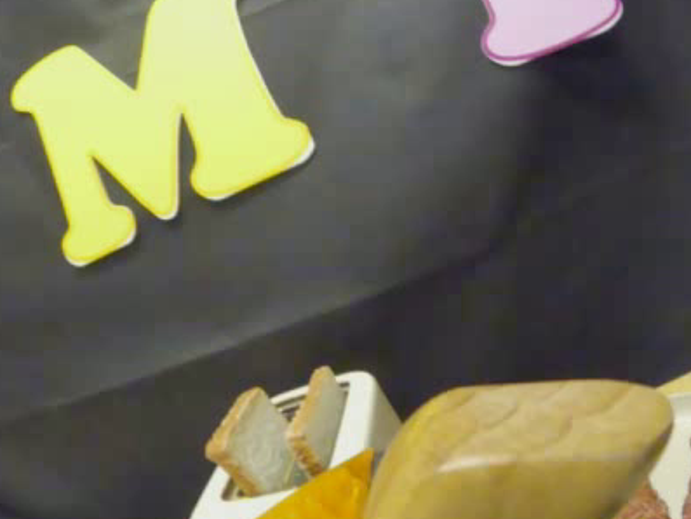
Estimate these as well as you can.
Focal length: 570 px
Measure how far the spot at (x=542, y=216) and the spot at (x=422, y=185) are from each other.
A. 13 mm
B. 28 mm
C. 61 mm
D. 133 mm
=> D
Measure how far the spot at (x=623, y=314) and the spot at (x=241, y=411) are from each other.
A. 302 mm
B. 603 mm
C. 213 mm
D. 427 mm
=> D
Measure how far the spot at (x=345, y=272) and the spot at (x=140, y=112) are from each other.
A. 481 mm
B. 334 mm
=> B
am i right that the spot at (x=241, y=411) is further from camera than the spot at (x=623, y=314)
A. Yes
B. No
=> B
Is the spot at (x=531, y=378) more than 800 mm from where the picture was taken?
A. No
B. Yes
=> A
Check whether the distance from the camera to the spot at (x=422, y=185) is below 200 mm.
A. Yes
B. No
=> B
